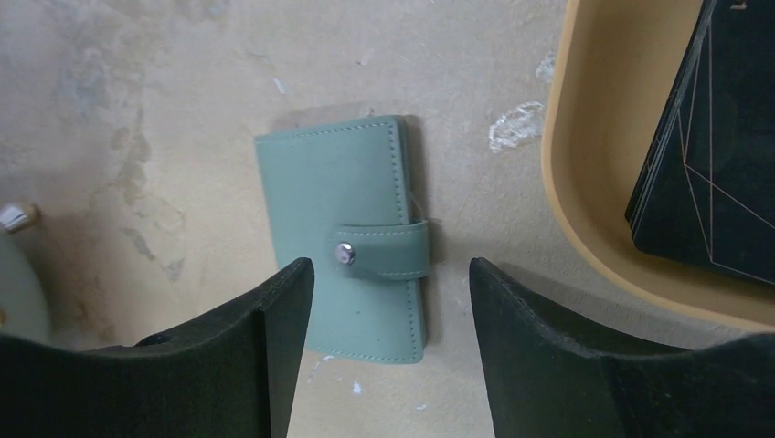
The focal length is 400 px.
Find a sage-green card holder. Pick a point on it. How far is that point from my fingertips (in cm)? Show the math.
Where the fingertips would meet: at (390, 266), depth ≈ 15.0 cm
Sage-green card holder: at (334, 166), depth ≈ 16.2 cm
Forward = object depth - fingertip depth = 16.2 - 15.0 = 1.2 cm
Right of the fingertips ≈ -2.3 cm
Down from the fingertips ≈ -3.9 cm
Straight-line distance = √(forward² + right² + down²) = √(1.2² + (-2.3)² + (-3.9)²) = 4.7 cm
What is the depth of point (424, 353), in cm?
18.1
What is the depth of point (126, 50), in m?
0.241
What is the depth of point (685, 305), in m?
0.089
